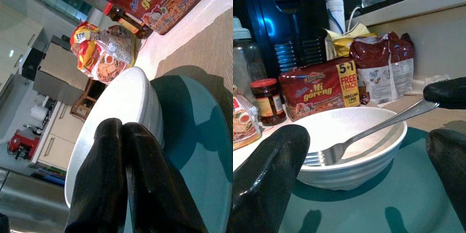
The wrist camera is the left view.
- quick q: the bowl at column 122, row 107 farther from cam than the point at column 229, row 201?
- yes
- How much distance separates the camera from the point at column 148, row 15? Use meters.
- Maybe 0.319 meters.
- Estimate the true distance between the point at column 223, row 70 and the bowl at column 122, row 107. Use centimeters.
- About 11.5 centimeters.
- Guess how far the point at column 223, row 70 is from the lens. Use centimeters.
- I'd estimate 17.9 centimeters.
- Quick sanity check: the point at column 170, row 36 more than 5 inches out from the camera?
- yes
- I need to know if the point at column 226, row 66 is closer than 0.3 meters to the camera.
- yes
